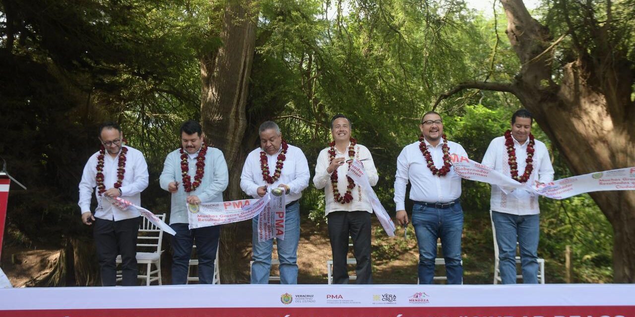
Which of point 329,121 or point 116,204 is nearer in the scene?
point 116,204

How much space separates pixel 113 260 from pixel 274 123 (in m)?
1.80

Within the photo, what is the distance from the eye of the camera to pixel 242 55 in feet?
23.9

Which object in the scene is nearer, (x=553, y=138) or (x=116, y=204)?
(x=116, y=204)

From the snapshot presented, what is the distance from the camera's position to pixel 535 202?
15.0 feet

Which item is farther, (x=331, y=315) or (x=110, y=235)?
(x=110, y=235)

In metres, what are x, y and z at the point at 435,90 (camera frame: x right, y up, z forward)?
(1.83, 1.05, 8.37)

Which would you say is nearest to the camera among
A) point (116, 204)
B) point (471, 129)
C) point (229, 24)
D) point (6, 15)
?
point (116, 204)

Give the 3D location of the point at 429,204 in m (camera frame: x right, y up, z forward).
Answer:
(0.95, -0.39, 4.58)

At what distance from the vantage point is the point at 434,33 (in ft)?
25.5

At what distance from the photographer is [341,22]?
781 cm

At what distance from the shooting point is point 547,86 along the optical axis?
6645 mm

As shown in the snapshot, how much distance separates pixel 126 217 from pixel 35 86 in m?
2.45

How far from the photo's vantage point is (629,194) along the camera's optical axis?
20.1ft

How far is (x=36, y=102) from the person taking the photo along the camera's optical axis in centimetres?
607

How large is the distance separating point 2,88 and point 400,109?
5.18m

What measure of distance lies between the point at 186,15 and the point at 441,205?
4631 millimetres

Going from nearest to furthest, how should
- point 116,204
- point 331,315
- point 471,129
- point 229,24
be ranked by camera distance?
point 331,315
point 116,204
point 229,24
point 471,129

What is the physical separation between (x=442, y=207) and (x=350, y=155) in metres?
0.89

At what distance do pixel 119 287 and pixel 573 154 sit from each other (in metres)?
5.58

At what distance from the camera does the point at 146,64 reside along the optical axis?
6582mm

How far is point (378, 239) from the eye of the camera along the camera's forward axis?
34.4 feet

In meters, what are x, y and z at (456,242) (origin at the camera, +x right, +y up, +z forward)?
(1.17, -0.71, 4.54)
